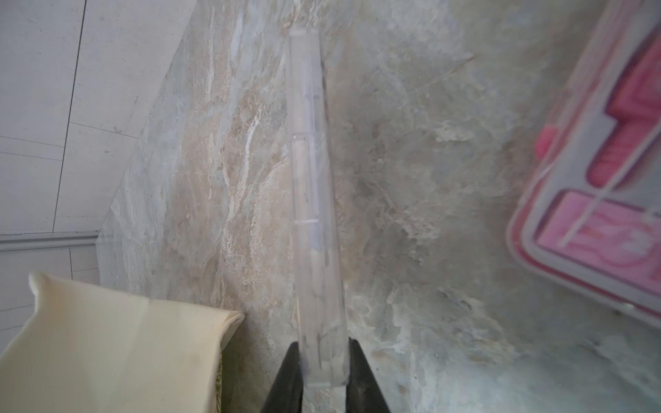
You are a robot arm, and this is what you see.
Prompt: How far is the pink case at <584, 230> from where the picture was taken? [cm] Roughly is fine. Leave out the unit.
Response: 8

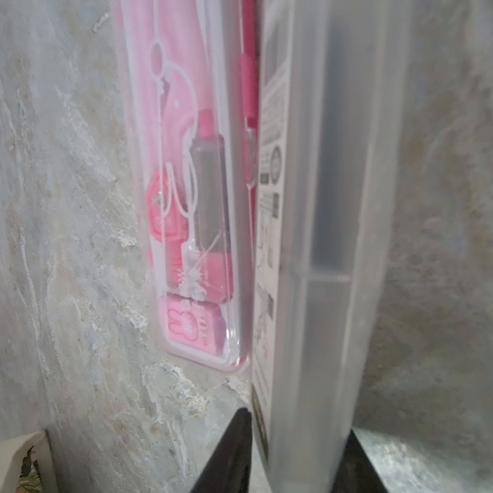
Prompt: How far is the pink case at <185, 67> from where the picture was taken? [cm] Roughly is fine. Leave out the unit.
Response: 9

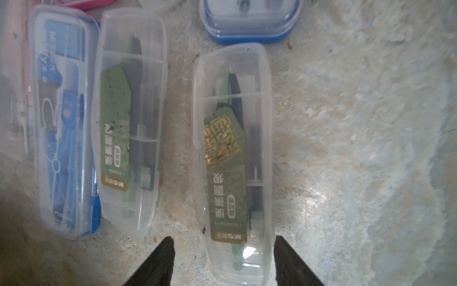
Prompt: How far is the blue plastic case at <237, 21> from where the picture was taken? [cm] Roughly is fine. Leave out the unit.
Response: 8

